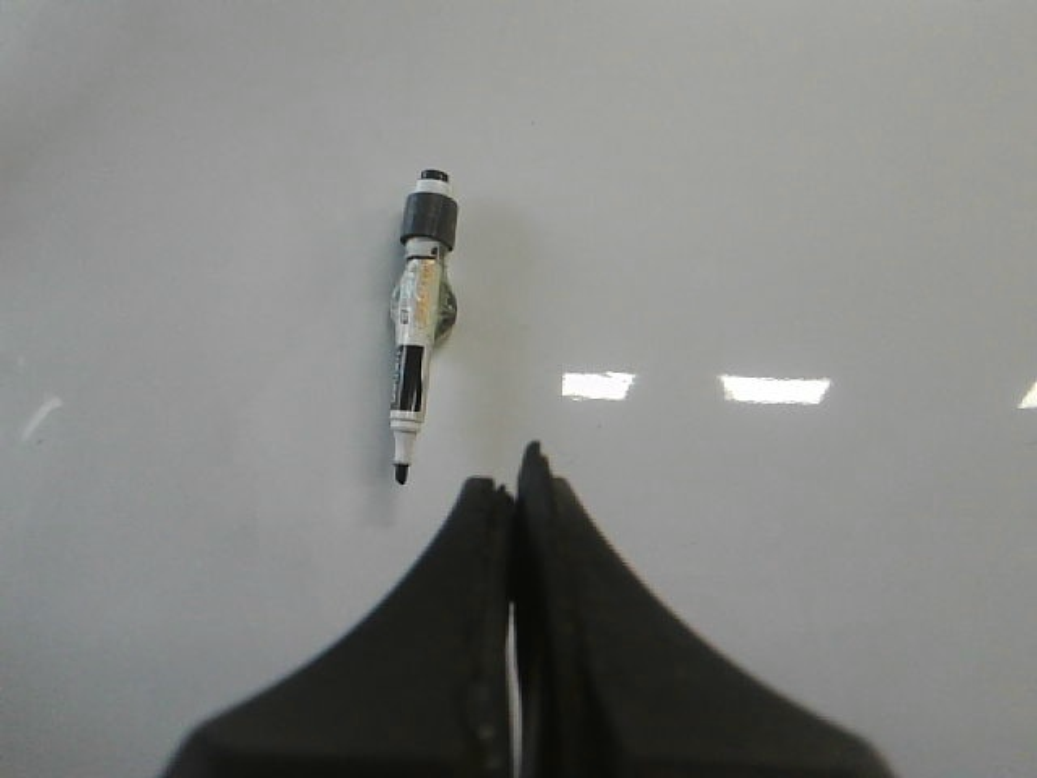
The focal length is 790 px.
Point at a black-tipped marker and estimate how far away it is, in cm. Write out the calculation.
Pixel: (420, 326)
Edge pixels: (421, 424), (426, 171)
Size in the image = √((426 − 421)² + (424 − 171)²) = 253 px
Real size ≈ 11.3 cm
Distance = focal length × real size / size in the image = 790 × 11.3 / 253 = 35.3 cm
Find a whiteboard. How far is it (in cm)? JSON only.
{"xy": [810, 193], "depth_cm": 38.1}
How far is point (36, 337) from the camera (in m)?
0.365
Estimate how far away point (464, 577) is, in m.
0.091
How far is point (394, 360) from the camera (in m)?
0.366
